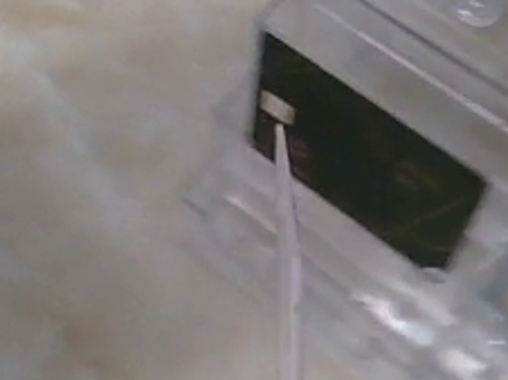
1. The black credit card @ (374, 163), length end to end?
0.080 metres.
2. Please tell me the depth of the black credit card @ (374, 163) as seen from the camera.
0.265 metres.
